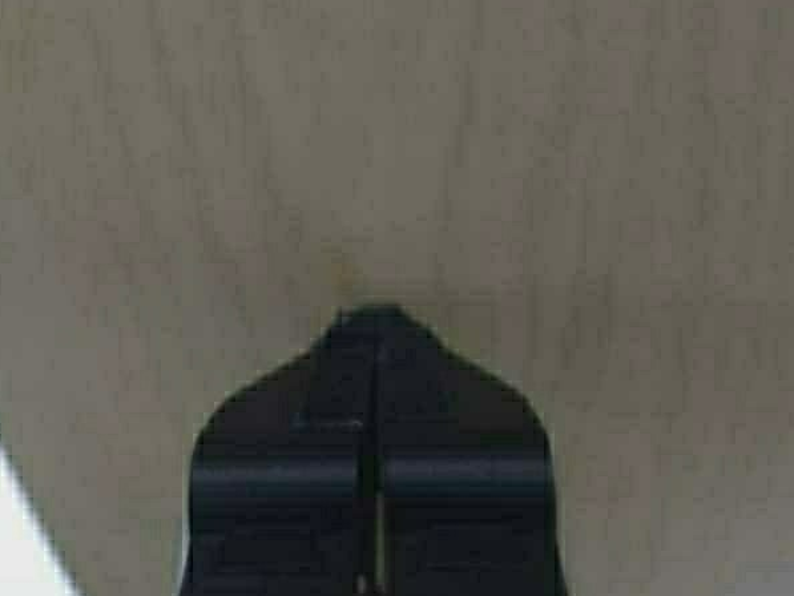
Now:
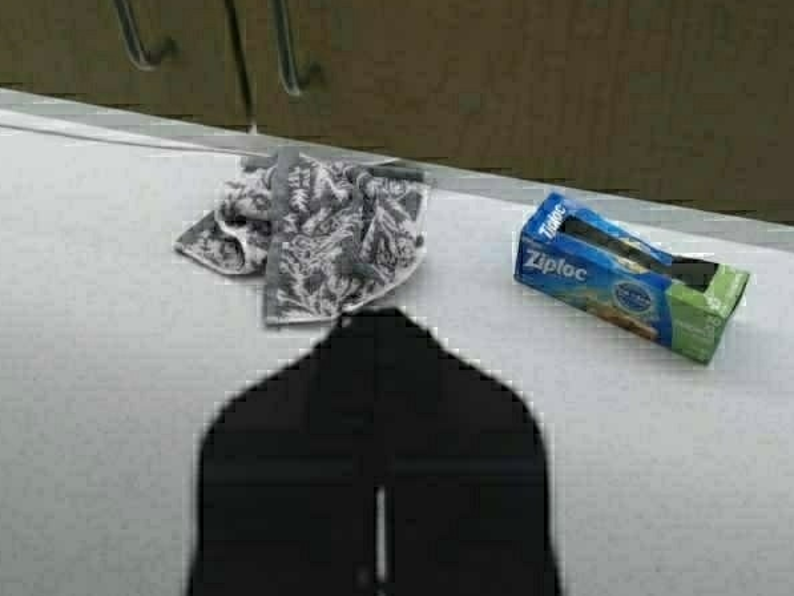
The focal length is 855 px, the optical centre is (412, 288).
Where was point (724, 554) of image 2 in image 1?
out of view
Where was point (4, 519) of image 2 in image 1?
out of view
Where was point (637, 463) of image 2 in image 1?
out of view
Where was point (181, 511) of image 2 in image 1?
out of view
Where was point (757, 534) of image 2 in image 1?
out of view
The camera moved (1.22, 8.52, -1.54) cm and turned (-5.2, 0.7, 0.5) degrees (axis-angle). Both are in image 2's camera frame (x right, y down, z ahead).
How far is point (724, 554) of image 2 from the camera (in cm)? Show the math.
In image 1: out of view, so can't triangulate
Depth ≈ 59.4 cm
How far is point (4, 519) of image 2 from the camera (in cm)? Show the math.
In image 1: out of view, so can't triangulate
Depth ≈ 62.3 cm
